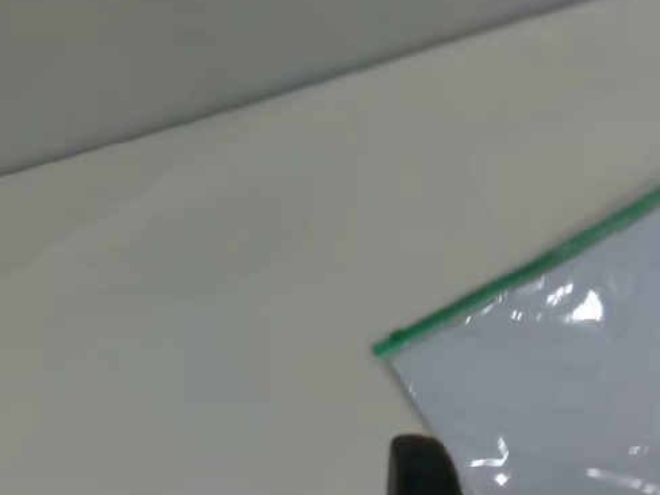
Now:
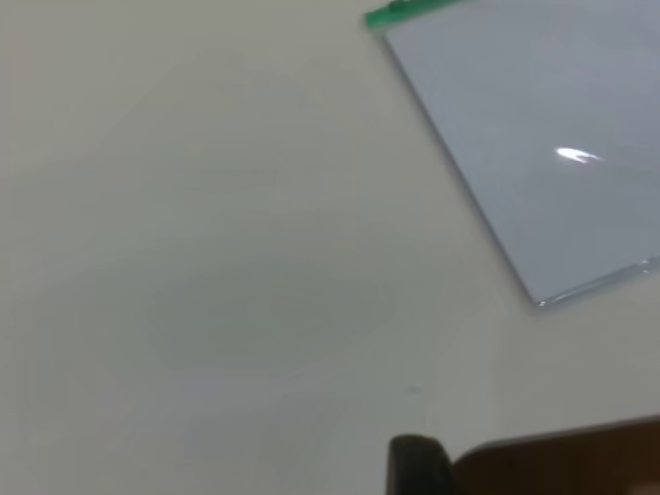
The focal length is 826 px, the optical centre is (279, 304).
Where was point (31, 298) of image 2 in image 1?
out of view
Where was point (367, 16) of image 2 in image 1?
[374, 347]
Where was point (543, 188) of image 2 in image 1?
[533, 492]
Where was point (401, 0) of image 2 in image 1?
[399, 330]
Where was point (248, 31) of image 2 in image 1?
[280, 368]
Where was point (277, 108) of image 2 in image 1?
[313, 436]
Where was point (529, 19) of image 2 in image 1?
[503, 338]
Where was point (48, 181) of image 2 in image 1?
out of view
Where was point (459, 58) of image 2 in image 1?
[451, 379]
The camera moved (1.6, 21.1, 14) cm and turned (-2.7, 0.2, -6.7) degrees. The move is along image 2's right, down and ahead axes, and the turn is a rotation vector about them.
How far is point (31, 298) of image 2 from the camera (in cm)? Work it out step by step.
Same point in image 1: out of view, so can't triangulate
Depth by eye ≈ 51.0 cm
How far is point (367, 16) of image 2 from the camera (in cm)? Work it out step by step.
Same point in image 1: (374, 347)
Lens distortion: small
Corrected for the turn = (374, 347) rotated by (2.7, -0.2, 6.7) degrees = (368, 319)
Shift in y = 319 - 16 = 303 px
Pixels from centre = 319 - 304 = 15 px
Depth = (focal length × move down - pixels from centre × move ahead) / shift = (826 × 21.1 - 15 × 14) / 303 = (17428.6 - 210) / 303 = 17218.6 / 303 = 56.8 cm
